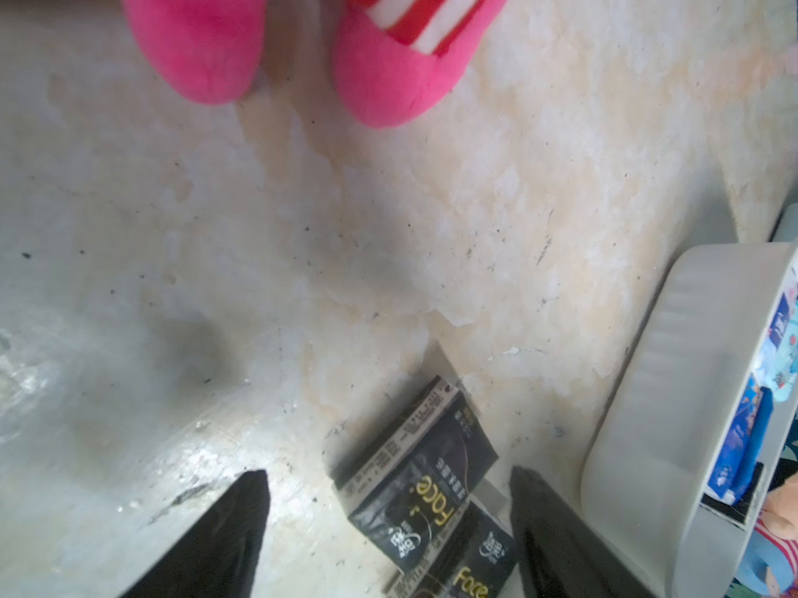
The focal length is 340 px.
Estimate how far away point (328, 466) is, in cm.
14.0
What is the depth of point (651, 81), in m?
0.218
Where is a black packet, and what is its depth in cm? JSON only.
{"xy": [406, 488], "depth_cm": 13.2}
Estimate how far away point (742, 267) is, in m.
0.226
